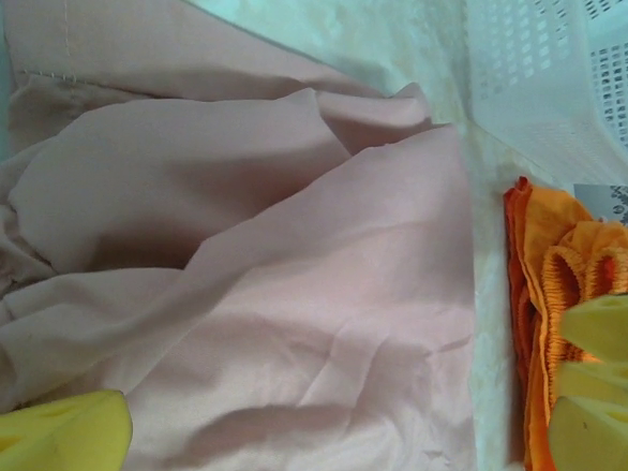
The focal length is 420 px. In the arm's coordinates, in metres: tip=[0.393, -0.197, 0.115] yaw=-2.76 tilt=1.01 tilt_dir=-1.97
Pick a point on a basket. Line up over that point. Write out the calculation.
Basket: pixel (561, 77)
Spot straight below the gripper: (177, 388)
Offset right in the picture ≈ 0.232 m
Offset up in the picture ≈ 0.203 m
Picture right, in the arm's axes = (cos(yaw), sin(yaw)) = (cos(-2.76), sin(-2.76)) = (-0.928, -0.372)
Picture up, in the arm's axes = (-sin(yaw), cos(yaw)) = (0.372, -0.928)
Move = offset right × picture right + offset up × picture up = 0.232 × (-0.928, -0.372) + 0.203 × (0.372, -0.928) = (-0.140, -0.275) m
Target = tip + move = (0.393, -0.197) + (-0.140, -0.275) = (0.253, -0.472) m
Length of the move = √((-0.140)² + (-0.275)²) = 0.309 m
Lined up to begin with (within 0.02 m)? 0.309 ≥ 0.02, so no
